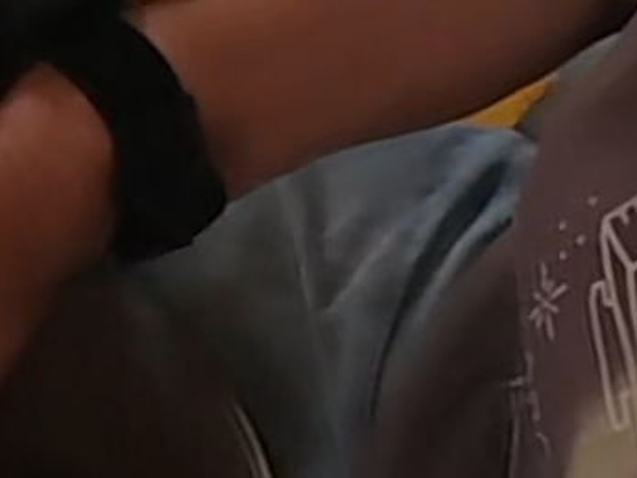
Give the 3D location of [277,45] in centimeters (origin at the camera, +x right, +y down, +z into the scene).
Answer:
(-1.0, -4.6, 27.6)

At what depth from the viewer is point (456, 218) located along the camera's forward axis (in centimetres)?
45.2

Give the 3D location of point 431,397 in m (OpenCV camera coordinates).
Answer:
(0.035, 0.050, 0.377)

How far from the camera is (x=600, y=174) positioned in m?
0.256

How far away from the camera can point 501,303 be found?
0.383 meters

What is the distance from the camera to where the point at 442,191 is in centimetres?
46.0

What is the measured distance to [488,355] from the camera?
1.199 feet

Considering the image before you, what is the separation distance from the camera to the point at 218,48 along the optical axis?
26.7 cm

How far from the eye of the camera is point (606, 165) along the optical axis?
0.255 meters

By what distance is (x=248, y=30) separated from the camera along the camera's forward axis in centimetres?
27.2

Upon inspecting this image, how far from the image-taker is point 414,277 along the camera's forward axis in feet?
1.462
